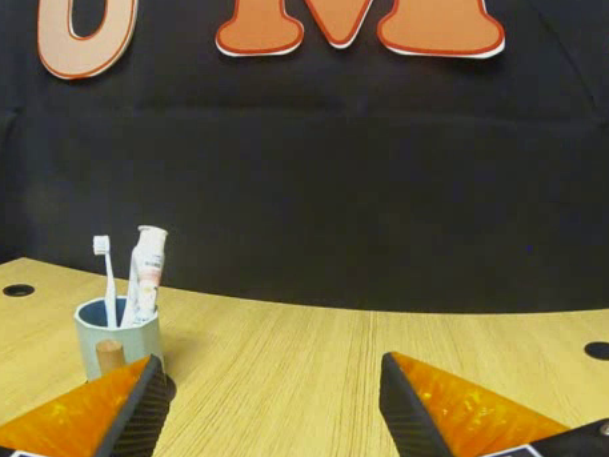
The distance between the lens and the point at (253, 99) is 49.9 cm.
From the viewpoint of this photo, the point at (217, 39) is 48.4 cm away.
The point at (452, 268) sits 53.5 cm from the camera.
Between the point at (52, 237) and the point at (555, 75), the one that lies farther from the camera is the point at (52, 237).
Going straight from the point at (492, 56) to the point at (452, 268) covers 30.3 cm.
The point at (52, 237) lies at a distance from the point at (555, 75) of about 82.1 cm.
The distance from the camera to the point at (317, 453) is 33.5 cm.
